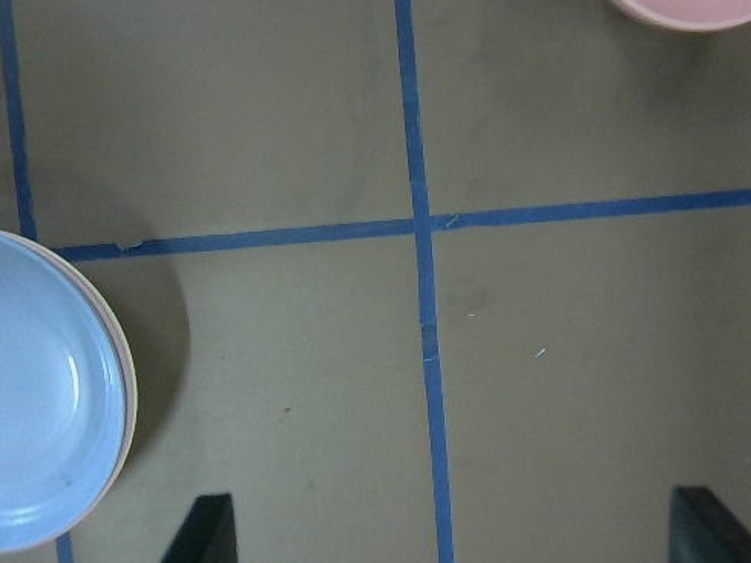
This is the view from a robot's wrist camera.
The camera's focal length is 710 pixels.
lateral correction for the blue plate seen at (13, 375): left
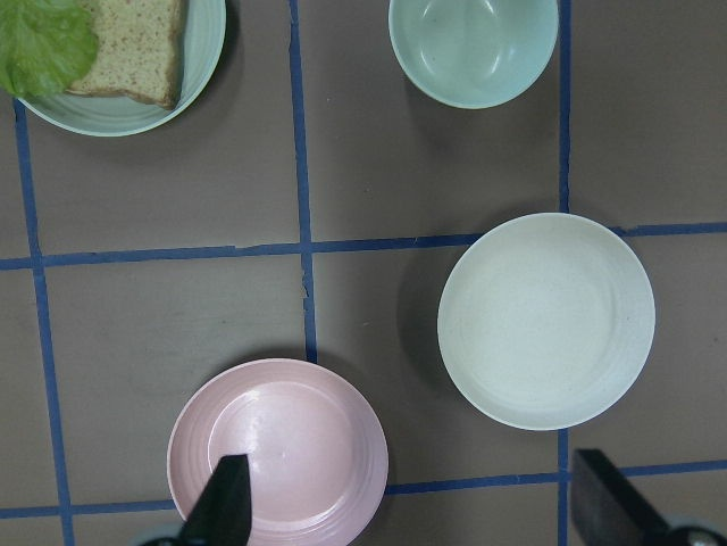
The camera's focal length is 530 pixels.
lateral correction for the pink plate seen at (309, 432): left
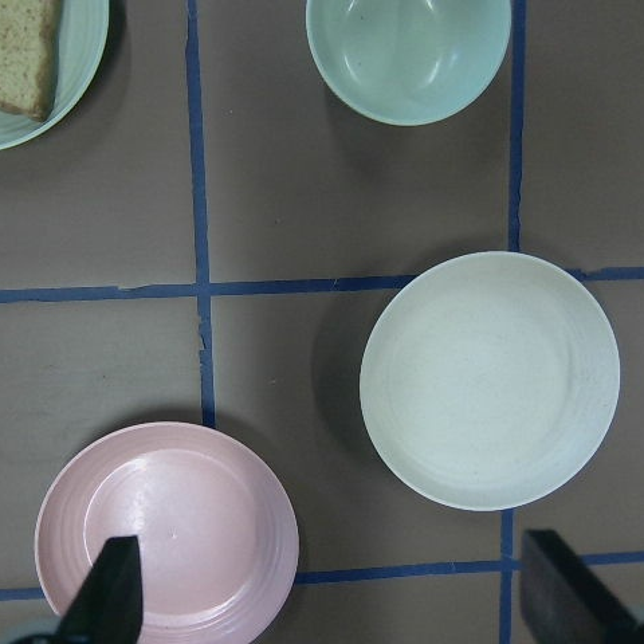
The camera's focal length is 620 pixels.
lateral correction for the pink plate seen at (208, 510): left
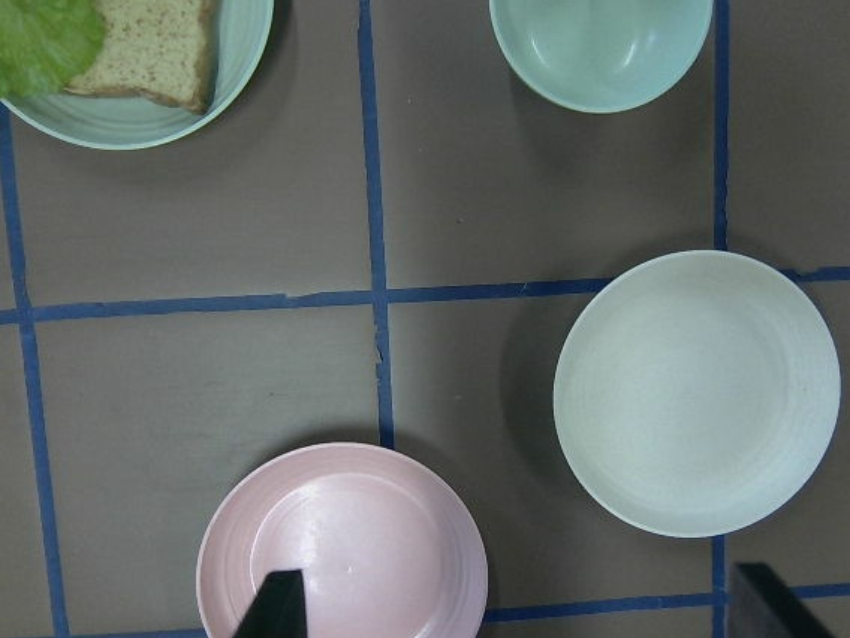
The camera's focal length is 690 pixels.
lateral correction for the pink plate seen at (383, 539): left
